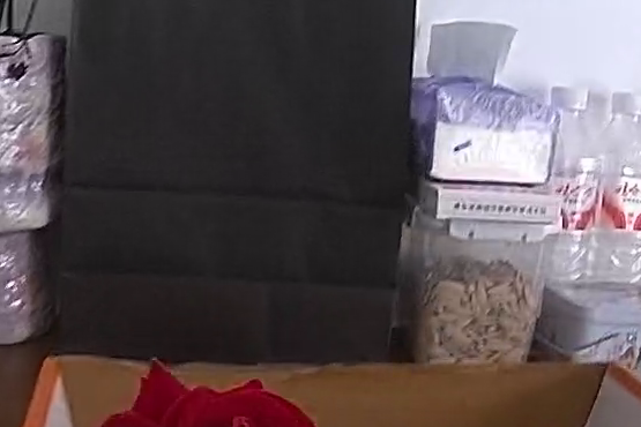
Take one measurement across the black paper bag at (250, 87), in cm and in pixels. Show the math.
True size ~ 24.6 cm
Opposite edges: (68, 79), (408, 95)
Apparent size = sqrt((408 - 68)**2 + (95 - 79)**2) = 340 px
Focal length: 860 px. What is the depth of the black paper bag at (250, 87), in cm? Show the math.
Distance from the camera = focal length * true size / apparent size = 860 * 24.6 / 340 = 62.2 cm
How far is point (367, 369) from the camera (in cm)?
45.8
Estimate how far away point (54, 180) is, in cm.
64.4
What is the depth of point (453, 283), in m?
0.632
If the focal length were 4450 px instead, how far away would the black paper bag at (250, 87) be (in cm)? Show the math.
Distance from the camera = focal length * true size / apparent size = 4450 * 24.6 / 340 = 322.0 cm
